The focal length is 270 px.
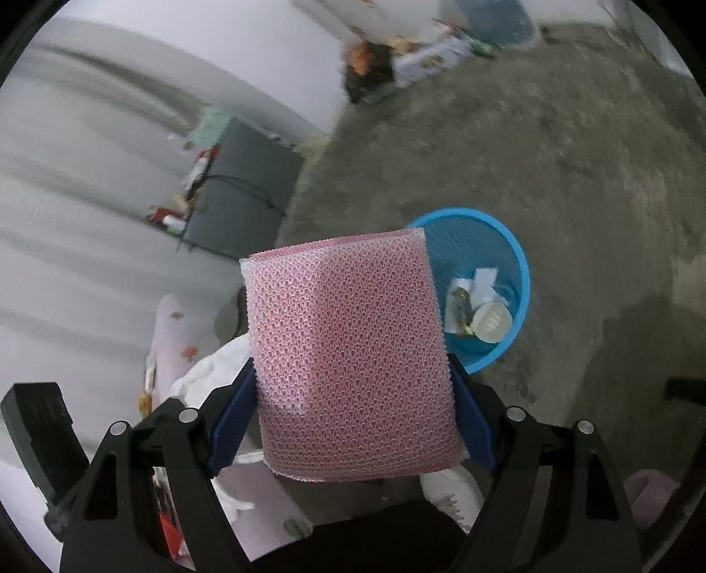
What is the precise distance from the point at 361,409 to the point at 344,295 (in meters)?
0.04

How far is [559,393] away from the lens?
367mm

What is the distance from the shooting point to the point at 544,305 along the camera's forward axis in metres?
0.43

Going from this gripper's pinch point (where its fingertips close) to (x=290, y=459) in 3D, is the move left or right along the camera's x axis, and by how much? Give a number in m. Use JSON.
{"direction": "left", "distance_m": 0.024}

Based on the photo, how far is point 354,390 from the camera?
0.304ft

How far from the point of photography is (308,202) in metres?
1.07

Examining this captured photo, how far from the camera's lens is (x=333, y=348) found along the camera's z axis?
0.10 m

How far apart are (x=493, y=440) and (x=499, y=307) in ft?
1.41

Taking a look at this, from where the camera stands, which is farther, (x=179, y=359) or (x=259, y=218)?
(x=259, y=218)

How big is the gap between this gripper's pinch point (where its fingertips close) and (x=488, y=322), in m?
0.39

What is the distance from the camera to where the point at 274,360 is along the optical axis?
0.320 ft

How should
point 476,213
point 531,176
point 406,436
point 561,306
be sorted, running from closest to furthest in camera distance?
point 406,436 < point 476,213 < point 561,306 < point 531,176

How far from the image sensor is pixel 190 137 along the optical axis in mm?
882

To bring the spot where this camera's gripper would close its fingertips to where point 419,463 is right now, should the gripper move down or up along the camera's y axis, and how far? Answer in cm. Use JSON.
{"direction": "down", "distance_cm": 2.9}

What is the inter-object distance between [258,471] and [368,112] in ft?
3.97

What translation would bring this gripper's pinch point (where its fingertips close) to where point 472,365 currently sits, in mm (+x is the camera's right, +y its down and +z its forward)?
(158, 59, 188)

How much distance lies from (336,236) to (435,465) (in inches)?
33.64

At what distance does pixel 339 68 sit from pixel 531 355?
1428mm

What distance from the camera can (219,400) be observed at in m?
0.08

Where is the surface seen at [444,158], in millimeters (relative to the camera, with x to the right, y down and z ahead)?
(264, -374, 666)

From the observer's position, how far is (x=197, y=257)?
1082 mm

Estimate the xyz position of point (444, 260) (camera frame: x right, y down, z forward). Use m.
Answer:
(0.182, -0.061, 0.501)

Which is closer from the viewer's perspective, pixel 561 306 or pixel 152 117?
pixel 561 306

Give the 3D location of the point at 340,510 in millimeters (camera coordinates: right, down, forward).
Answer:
(-29, 664, 628)

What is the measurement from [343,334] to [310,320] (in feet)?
0.04

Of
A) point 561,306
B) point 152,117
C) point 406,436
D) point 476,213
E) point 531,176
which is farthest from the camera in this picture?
point 152,117

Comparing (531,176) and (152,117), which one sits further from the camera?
(152,117)
